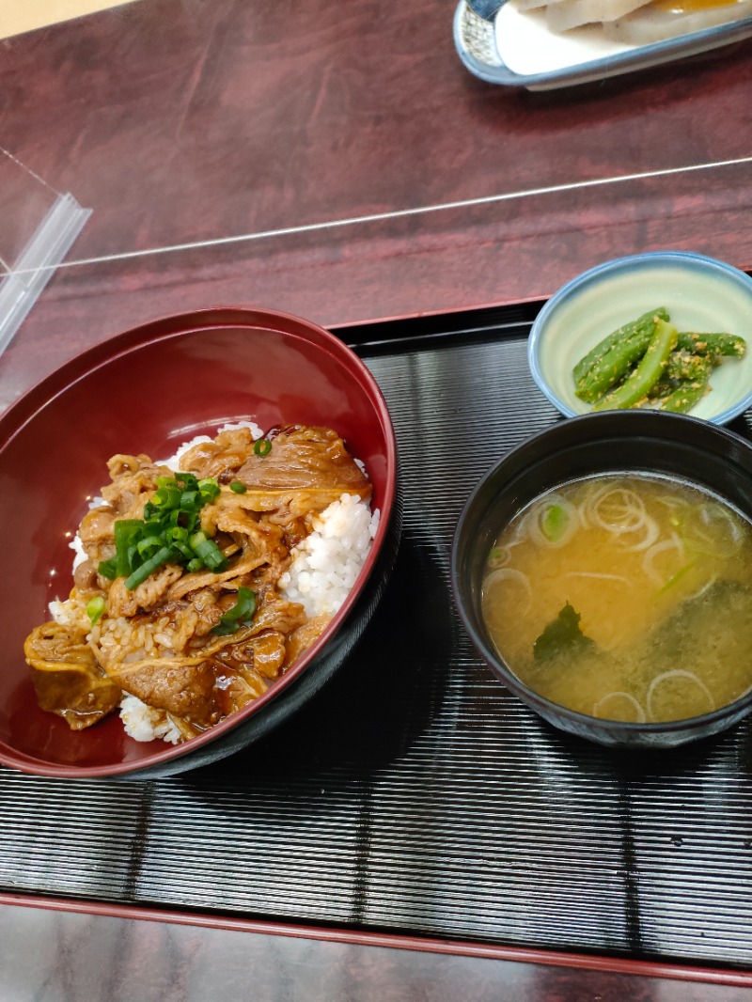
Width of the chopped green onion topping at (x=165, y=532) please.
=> 1.3 in
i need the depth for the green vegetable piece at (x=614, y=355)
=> 13.9 in
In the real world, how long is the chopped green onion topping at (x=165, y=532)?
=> 2.0 in
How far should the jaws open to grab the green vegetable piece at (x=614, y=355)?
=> 0.5 in
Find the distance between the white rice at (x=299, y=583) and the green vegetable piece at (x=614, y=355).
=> 5.4 in
